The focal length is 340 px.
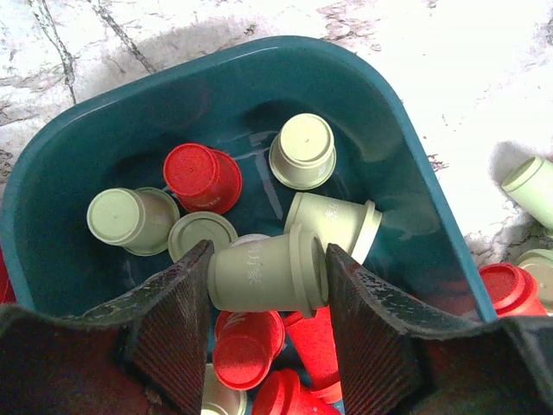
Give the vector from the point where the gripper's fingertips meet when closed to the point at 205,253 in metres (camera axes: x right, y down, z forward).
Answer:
(-0.020, -0.001, -0.024)

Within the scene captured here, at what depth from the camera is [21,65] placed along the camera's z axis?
195 mm

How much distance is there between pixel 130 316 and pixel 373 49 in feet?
0.660

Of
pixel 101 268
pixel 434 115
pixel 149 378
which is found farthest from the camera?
pixel 434 115

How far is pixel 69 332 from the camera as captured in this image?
4.4 centimetres

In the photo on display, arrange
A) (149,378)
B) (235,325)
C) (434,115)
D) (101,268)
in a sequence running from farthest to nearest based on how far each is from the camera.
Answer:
(434,115)
(101,268)
(235,325)
(149,378)

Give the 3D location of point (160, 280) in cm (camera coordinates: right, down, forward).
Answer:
(-3.4, 2.1, 9.9)

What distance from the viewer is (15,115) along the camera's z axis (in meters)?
0.192

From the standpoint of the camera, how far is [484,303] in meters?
0.129

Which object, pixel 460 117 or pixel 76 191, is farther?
pixel 460 117

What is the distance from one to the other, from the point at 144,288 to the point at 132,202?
65 mm

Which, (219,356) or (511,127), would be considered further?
(511,127)

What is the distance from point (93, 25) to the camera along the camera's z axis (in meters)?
0.199

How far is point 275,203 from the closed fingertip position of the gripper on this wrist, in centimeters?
4.6

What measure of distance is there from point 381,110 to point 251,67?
0.187 feet

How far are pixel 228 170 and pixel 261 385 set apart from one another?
0.379ft

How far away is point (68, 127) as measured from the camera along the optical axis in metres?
0.128

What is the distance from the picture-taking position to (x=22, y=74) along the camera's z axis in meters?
0.195

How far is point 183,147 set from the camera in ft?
0.489

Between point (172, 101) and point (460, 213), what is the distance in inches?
6.71

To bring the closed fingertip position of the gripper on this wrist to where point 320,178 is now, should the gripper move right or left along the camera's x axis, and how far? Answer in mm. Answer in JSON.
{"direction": "right", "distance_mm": 30}

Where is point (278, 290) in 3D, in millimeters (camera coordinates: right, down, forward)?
(1, 31, 128)

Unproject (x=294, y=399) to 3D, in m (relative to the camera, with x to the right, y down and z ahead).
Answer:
(0.008, 0.087, 0.154)

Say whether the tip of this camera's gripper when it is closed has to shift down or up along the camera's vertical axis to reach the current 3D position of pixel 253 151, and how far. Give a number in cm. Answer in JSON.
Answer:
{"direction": "up", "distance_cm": 5.0}

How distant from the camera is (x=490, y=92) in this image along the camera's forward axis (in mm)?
207

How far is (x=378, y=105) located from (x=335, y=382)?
0.403 ft

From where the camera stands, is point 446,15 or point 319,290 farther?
point 446,15
